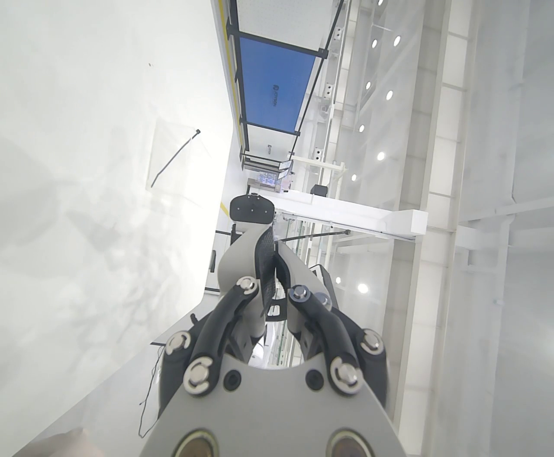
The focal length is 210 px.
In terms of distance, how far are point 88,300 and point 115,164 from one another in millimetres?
137

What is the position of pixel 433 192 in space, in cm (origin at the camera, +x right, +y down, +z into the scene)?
(230.7, -70.8, 278.4)

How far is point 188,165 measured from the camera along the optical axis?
14.08 inches

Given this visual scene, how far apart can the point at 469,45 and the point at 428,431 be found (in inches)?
224.88

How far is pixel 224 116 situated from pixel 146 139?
34.3 centimetres

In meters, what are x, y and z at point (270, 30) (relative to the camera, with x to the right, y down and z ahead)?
(-0.027, -1.795, 1.623)

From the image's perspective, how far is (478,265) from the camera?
2377mm

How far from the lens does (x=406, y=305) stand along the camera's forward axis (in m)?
3.154

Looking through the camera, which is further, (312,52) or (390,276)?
(390,276)

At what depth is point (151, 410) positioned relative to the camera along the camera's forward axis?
4.855 ft

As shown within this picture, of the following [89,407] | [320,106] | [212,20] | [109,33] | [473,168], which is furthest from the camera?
[320,106]

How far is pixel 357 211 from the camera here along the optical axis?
3373 millimetres

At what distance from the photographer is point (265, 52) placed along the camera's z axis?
181.9 cm

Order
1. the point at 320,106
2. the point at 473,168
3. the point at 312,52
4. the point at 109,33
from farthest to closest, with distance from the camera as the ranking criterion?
the point at 320,106 > the point at 473,168 > the point at 312,52 > the point at 109,33

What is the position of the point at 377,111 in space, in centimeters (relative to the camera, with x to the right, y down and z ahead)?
(221.2, -275.1, 410.9)

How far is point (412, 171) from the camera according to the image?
331.0 cm

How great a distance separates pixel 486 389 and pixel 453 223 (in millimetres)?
2069

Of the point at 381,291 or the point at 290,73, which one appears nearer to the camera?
the point at 290,73

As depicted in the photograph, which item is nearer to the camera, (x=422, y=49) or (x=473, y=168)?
(x=473, y=168)

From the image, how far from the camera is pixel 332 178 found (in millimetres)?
5030

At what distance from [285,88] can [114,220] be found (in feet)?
8.568

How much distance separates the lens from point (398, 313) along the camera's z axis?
3186 mm

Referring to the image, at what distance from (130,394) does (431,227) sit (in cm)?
372.8
